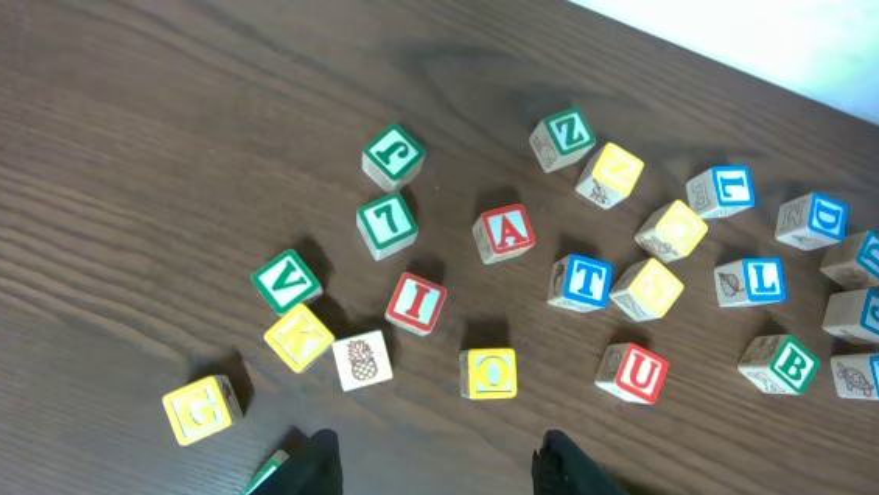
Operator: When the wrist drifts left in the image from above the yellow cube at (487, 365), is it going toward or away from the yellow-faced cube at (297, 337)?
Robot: toward
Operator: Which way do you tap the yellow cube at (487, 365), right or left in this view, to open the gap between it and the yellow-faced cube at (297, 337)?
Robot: right
